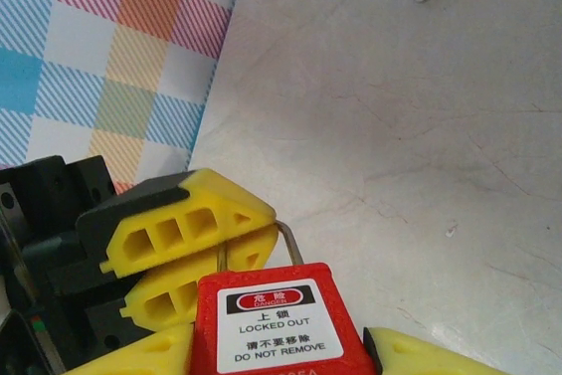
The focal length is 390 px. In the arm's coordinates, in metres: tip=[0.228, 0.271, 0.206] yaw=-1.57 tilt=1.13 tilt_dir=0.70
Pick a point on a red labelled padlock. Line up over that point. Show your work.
Red labelled padlock: pixel (277, 345)
Going straight down, the gripper lands at: (282, 349)
Offset right in the picture ≈ 0.011 m
Offset up in the picture ≈ 0.002 m
Picture right, in the arm's axes = (cos(yaw), sin(yaw)) = (cos(-1.57), sin(-1.57)) = (0.001, -1.000)
Picture up, in the arm's axes = (-sin(yaw), cos(yaw)) = (1.000, 0.001)
Move = offset right × picture right + offset up × picture up = 0.011 × (0.001, -1.000) + 0.002 × (1.000, 0.001) = (0.002, -0.011) m
New position = tip + move = (0.228, 0.271) + (0.002, -0.011) = (0.230, 0.260) m
Distance to move = √(0.002² + (-0.011)²) = 0.011 m
Already lined up (within 0.02 m)? 0.011 < 0.02, so yes
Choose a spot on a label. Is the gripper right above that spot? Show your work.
Label: pixel (277, 324)
Going straight down, the gripper lands at: (282, 349)
Offset right in the picture ≈ 0.008 m
Offset up in the picture ≈ 0.006 m
Picture right, in the arm's axes = (cos(yaw), sin(yaw)) = (cos(-1.57), sin(-1.57)) = (0.001, -1.000)
Picture up, in the arm's axes = (-sin(yaw), cos(yaw)) = (1.000, 0.001)
Move = offset right × picture right + offset up × picture up = 0.008 × (0.001, -1.000) + 0.006 × (1.000, 0.001) = (0.006, -0.008) m
New position = tip + move = (0.228, 0.271) + (0.006, -0.008) = (0.234, 0.263) m
Distance to move = √(0.006² + (-0.008)²) = 0.010 m
Lined up (within 0.02 m)? 0.010 < 0.02, so yes
